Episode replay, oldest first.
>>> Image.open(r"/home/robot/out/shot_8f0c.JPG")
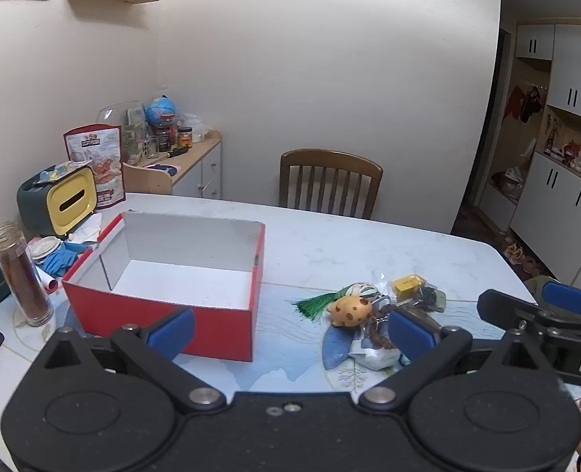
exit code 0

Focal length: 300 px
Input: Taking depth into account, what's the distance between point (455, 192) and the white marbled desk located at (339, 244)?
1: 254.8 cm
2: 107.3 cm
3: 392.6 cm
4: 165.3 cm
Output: 2
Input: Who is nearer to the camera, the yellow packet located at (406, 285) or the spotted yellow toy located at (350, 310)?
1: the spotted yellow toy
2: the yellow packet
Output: 1
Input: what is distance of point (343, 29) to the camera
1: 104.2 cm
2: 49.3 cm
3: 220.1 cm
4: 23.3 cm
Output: 1
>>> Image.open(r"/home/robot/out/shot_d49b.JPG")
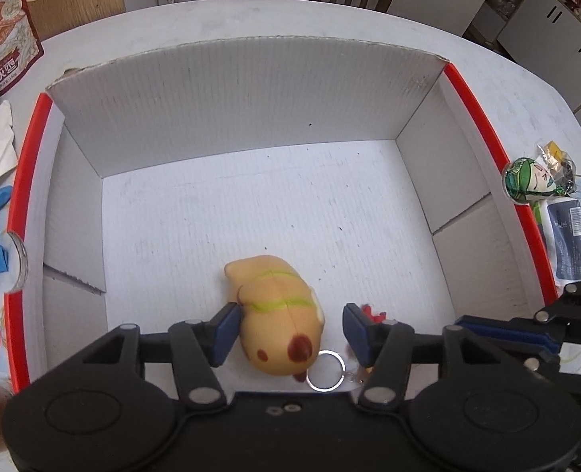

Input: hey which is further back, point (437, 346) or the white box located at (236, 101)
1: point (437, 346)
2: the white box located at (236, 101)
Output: 2
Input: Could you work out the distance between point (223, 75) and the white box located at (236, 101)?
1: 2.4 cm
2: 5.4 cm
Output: 1
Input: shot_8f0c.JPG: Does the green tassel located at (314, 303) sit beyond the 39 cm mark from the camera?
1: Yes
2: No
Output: 1
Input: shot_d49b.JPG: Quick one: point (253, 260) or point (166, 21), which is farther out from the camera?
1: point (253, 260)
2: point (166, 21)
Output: 2
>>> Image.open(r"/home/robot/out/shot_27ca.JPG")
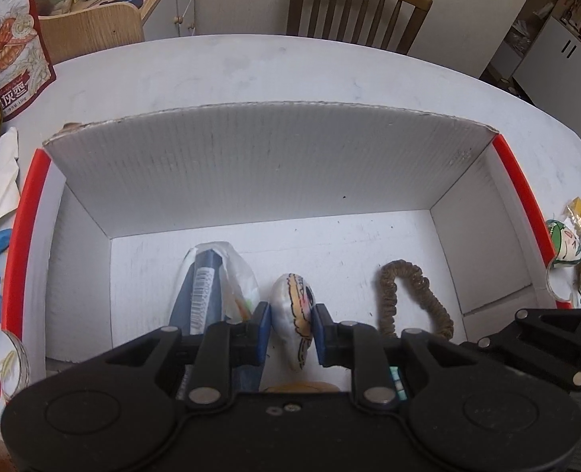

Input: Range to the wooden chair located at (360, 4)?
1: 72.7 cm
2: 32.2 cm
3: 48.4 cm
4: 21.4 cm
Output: 1
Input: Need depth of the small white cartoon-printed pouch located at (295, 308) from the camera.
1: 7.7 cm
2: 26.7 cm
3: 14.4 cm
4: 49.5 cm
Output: 3
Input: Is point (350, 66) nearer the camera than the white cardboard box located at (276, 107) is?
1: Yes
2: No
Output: 2
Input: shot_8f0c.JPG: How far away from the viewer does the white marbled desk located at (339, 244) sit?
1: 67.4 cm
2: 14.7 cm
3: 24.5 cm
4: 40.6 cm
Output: 1
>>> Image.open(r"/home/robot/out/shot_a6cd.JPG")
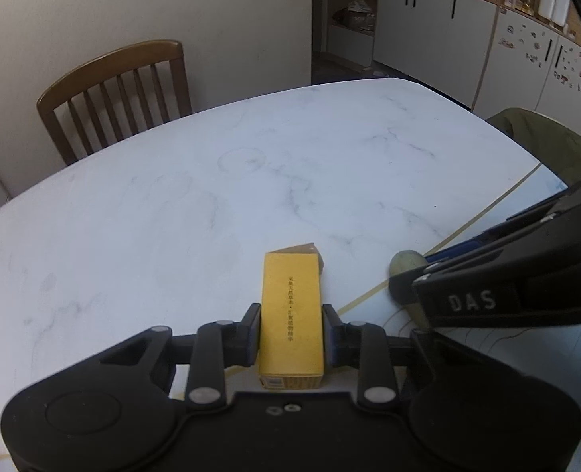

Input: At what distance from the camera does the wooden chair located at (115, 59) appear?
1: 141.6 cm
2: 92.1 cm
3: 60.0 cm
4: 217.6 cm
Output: 3
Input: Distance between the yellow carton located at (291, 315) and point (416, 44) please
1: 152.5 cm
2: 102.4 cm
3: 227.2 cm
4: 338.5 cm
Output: 3
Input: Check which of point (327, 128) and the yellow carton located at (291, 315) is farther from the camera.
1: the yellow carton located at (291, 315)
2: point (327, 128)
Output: 2
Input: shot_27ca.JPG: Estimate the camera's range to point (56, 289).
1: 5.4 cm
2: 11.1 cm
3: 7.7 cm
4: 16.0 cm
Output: 2
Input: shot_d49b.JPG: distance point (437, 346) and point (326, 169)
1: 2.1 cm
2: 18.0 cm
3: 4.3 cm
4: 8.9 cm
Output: 2
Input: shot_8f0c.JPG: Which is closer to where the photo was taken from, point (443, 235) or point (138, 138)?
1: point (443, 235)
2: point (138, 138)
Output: 1
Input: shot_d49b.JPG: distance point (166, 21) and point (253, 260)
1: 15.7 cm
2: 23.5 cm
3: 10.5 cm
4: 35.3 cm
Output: 4
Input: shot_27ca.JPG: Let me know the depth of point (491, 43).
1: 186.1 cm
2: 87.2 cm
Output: 2
